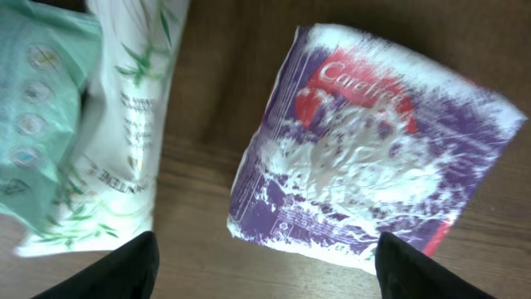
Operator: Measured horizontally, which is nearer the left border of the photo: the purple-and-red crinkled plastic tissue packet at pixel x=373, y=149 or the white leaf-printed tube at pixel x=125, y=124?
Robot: The white leaf-printed tube
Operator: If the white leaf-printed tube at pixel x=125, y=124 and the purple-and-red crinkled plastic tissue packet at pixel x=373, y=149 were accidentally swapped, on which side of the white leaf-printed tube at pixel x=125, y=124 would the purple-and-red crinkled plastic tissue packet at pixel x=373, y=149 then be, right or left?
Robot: Left
